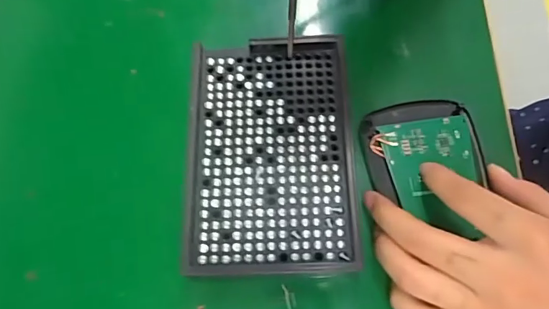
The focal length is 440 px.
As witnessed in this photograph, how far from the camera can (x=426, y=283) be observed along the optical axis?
20.2cm

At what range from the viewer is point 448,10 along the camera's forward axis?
346mm

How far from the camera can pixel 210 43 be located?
0.987 feet

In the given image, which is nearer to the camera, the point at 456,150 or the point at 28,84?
the point at 456,150

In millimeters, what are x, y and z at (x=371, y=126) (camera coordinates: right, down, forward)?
(57, -17, 262)

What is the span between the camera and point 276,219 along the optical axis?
23.4 centimetres

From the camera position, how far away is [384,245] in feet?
0.72

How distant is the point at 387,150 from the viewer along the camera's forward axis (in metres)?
0.26

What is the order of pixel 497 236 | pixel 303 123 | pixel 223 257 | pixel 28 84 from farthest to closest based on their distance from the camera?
pixel 28 84, pixel 303 123, pixel 223 257, pixel 497 236

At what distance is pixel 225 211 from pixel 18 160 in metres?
0.14

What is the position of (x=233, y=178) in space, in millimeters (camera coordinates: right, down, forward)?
(-23, 13, 244)

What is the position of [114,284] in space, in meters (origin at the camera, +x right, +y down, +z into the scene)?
(-0.085, 0.069, 0.236)

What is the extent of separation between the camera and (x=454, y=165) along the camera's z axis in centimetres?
24.8

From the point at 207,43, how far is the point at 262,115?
7.9 centimetres

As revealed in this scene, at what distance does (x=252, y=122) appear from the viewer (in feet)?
0.84

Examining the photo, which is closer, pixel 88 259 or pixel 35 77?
pixel 88 259

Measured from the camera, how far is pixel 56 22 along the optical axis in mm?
304

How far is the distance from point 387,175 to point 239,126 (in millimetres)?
89

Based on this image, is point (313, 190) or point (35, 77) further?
point (35, 77)

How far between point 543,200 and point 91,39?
288 mm

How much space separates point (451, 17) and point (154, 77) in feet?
0.76

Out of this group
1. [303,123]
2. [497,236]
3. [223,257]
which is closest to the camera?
[497,236]

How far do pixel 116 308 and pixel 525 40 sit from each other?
135.2cm
